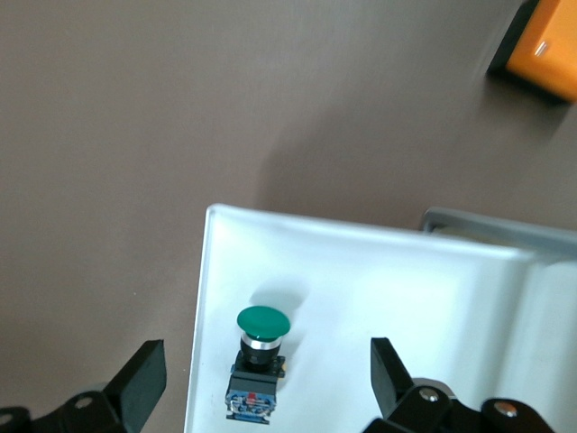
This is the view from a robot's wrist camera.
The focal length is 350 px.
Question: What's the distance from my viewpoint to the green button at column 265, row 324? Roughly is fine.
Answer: 24 cm

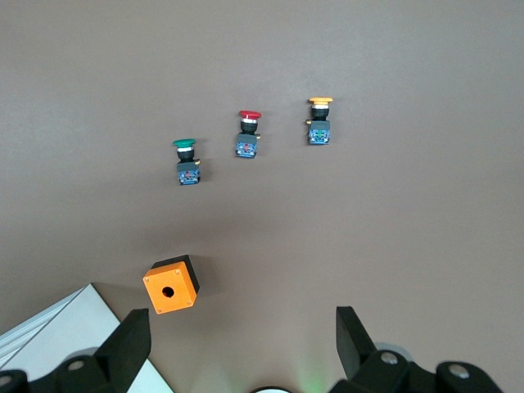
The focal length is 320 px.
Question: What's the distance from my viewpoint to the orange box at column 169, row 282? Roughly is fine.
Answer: 57 cm

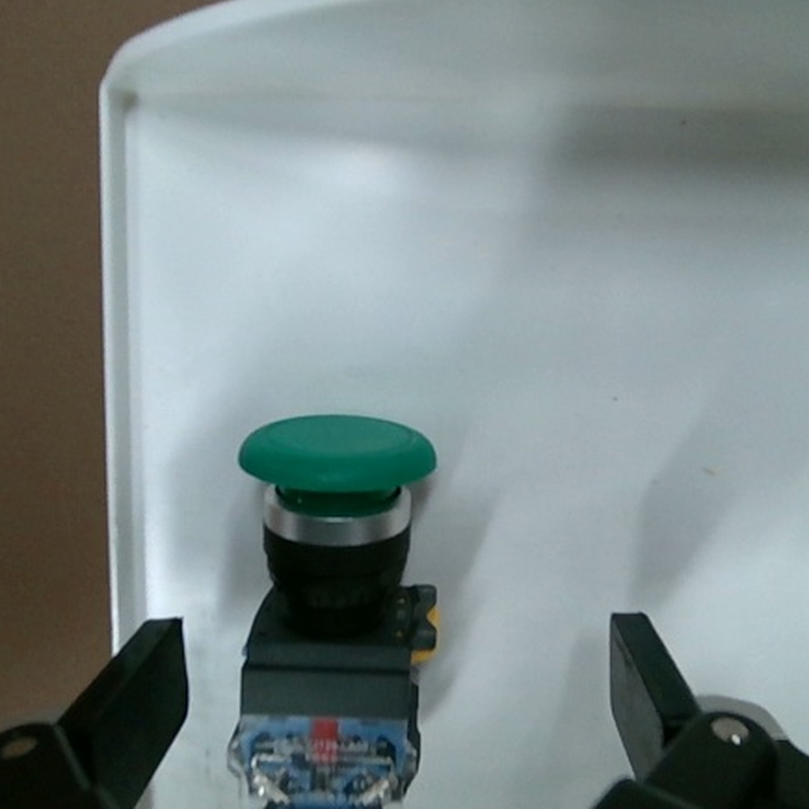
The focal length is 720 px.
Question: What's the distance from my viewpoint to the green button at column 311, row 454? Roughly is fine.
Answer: 14 cm

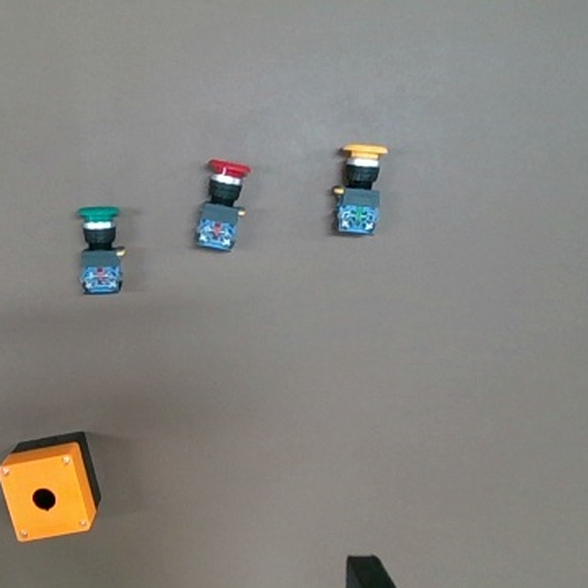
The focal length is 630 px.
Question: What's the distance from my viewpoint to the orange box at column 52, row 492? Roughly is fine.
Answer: 58 cm

